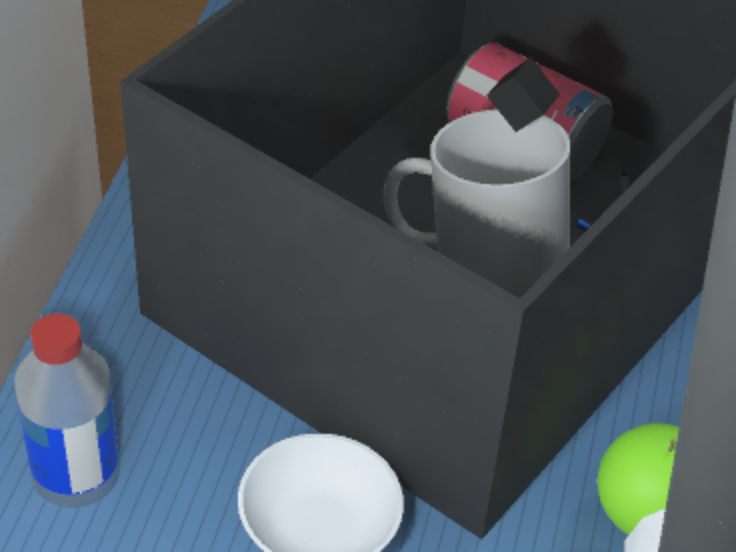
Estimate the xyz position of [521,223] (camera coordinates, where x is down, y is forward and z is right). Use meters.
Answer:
(-0.035, 1.029, 0.099)

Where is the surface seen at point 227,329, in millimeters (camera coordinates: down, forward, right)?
(36, 1061, -96)

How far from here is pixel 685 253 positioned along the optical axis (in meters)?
1.075

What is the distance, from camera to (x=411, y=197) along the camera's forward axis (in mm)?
1219

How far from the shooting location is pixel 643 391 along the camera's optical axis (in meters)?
1.103

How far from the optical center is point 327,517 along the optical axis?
1011mm

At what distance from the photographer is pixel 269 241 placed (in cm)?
96.6

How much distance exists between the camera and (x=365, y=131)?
1268mm

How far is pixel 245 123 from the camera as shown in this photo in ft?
3.624

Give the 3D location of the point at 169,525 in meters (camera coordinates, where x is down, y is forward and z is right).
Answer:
(0.161, 1.005, -0.129)

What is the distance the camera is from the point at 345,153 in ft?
4.102

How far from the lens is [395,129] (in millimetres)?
1273
